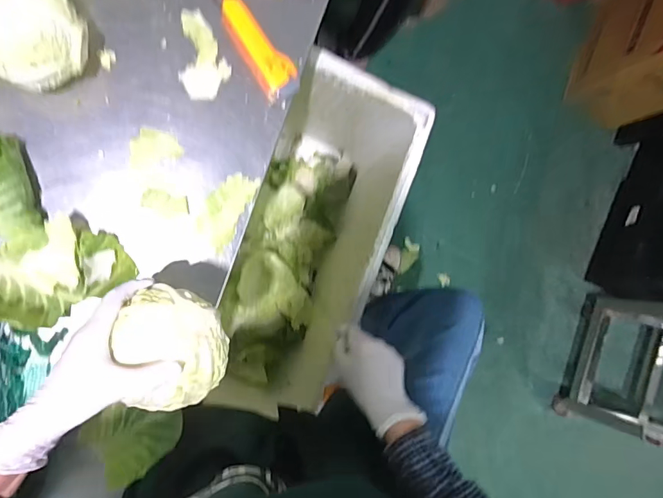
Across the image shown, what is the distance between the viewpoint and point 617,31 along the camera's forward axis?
1.641 m

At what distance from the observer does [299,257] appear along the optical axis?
40.65 inches

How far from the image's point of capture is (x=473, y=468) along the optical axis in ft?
5.333

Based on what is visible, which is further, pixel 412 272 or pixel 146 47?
pixel 412 272

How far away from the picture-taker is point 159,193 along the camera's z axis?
55.8 cm

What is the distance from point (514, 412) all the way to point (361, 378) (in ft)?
4.543

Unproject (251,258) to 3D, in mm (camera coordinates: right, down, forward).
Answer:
(-171, 22, 895)

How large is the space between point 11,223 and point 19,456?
298mm

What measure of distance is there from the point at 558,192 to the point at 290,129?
125.5 cm

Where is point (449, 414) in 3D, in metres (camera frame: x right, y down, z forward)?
(0.163, 0.235, 0.617)

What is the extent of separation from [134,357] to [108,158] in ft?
1.023

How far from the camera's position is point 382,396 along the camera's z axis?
514mm

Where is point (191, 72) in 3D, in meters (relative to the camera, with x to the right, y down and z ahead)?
(-0.185, -0.227, 0.572)

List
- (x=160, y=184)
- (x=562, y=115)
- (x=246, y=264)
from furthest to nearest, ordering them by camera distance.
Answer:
1. (x=562, y=115)
2. (x=246, y=264)
3. (x=160, y=184)

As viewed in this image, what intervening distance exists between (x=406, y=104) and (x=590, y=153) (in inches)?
50.23

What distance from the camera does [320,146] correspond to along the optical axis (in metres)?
1.142

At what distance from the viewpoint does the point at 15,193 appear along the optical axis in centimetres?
47.7

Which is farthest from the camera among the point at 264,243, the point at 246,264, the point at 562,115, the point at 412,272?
the point at 562,115

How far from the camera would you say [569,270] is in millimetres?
1852

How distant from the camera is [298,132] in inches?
43.00

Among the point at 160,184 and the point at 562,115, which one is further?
the point at 562,115

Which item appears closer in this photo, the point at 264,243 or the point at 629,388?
the point at 264,243

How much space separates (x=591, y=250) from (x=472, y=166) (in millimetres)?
637
